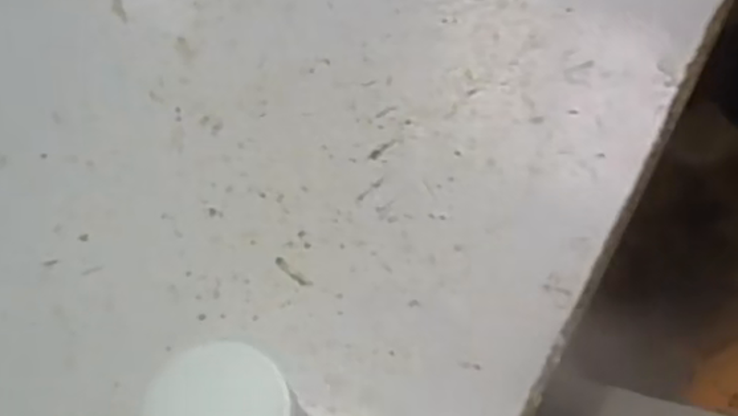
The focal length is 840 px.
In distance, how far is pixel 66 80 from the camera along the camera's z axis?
1.660 feet

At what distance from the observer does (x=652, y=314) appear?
118.7cm

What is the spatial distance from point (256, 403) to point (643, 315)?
95.4 centimetres

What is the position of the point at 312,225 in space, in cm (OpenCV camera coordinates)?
(-3.0, 1.0, 44.8)

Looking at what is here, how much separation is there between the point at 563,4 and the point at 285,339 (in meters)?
0.25

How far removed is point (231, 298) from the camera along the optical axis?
17.02 inches

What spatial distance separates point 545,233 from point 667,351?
814 millimetres

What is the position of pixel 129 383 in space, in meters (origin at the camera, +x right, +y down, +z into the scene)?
(-0.120, 0.088, 0.415)

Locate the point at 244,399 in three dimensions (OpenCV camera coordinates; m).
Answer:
(-0.052, 0.080, 0.345)

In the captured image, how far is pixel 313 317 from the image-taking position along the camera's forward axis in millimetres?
424

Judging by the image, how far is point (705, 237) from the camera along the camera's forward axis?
1.23 metres

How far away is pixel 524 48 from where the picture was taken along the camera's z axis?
0.49 meters

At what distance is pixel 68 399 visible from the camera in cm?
41.6

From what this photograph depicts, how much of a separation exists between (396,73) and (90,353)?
0.739 feet

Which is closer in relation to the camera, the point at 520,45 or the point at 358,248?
the point at 358,248

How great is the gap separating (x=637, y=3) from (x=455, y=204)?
0.17 metres

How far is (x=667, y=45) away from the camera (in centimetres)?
48.1

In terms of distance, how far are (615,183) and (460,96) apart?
0.323 ft

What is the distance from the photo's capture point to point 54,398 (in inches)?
16.40
